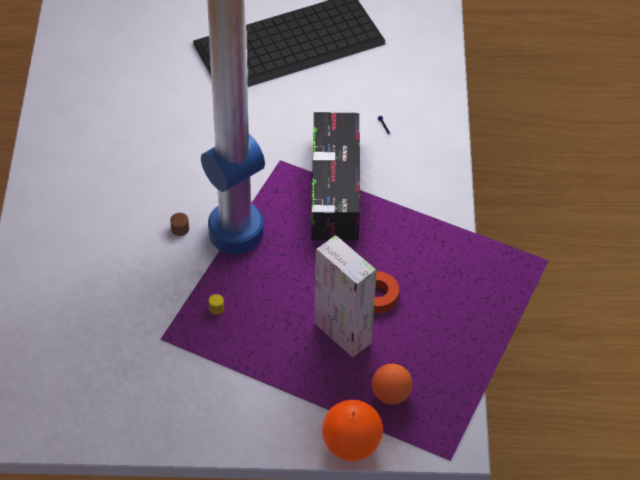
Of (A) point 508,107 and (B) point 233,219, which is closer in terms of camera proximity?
(B) point 233,219

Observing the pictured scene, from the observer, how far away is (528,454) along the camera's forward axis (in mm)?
2871

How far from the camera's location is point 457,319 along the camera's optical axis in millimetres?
2213

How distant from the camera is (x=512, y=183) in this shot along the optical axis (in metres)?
3.294

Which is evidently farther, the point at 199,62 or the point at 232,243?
the point at 199,62

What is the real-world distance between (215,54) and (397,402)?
0.543m

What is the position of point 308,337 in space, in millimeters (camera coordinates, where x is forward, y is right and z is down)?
(2189, -17, 142)

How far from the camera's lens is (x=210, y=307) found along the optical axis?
2.202m

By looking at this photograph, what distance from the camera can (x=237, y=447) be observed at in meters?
2.075

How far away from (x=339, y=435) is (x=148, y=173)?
60.0 cm

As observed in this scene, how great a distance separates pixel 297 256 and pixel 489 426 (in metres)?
0.797

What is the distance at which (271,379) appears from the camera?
84.37 inches

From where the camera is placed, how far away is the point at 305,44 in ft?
8.347

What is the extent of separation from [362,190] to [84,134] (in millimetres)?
462

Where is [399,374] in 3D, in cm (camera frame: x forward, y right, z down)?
(208.6, 11.0, 18.7)

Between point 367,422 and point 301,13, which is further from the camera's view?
point 301,13

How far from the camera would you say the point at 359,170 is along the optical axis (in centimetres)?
230.0
